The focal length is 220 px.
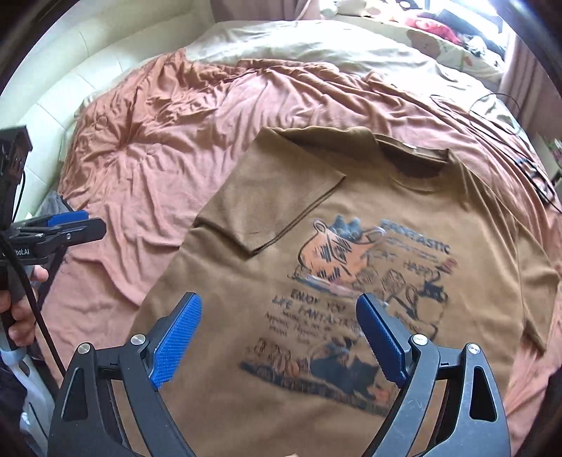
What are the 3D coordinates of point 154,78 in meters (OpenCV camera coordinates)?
(-0.455, -0.573, 0.547)

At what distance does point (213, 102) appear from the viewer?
1.659ft

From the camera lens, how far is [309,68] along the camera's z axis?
0.52m

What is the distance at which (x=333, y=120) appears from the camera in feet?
1.25

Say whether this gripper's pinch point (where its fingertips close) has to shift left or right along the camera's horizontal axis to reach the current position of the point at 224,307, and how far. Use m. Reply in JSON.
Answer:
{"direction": "left", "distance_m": 0.063}

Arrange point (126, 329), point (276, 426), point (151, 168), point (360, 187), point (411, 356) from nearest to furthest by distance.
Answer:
point (411, 356), point (276, 426), point (126, 329), point (360, 187), point (151, 168)

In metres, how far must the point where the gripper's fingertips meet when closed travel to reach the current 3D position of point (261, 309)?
0.11

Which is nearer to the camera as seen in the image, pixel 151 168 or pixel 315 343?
pixel 315 343

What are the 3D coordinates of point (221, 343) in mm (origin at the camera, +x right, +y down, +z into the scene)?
(-63, 112, 210)

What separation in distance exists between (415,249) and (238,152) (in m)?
0.34

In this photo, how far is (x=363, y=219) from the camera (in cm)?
28.7

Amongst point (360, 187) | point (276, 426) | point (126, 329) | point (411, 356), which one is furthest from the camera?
point (360, 187)

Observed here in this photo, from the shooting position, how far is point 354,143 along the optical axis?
1.061ft

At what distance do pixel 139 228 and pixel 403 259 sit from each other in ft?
1.31

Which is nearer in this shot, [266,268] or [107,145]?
[266,268]

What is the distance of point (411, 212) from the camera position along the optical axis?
0.940 ft

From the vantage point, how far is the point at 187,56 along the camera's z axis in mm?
642

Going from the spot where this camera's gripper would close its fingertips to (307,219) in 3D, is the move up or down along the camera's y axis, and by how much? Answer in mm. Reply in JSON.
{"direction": "up", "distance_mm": 60}

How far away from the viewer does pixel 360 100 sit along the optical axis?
40.1 cm

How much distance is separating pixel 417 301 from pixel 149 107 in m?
0.82

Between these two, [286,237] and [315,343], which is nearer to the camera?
[315,343]

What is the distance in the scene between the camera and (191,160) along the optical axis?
0.41 m

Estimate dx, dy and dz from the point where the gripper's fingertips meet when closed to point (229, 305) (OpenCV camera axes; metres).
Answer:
(-0.058, 0.039, 0.105)

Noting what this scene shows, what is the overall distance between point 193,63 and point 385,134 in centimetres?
74.8

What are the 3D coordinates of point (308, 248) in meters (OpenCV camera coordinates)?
(0.035, 0.013, 0.270)

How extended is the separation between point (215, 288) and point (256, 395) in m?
0.13

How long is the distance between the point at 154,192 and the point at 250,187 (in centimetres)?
19.6
